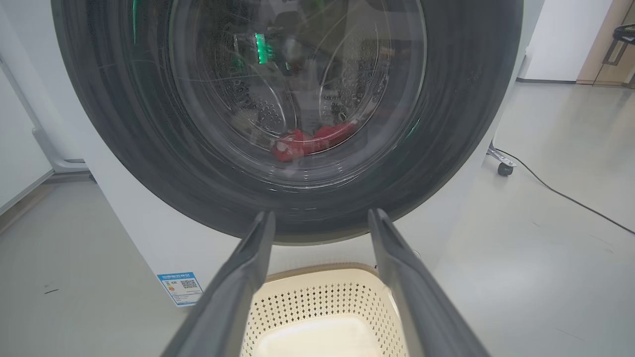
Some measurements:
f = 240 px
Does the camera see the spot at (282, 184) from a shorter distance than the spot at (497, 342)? Yes.
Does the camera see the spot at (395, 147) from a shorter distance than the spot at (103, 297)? Yes.
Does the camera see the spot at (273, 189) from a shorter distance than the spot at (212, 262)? Yes.
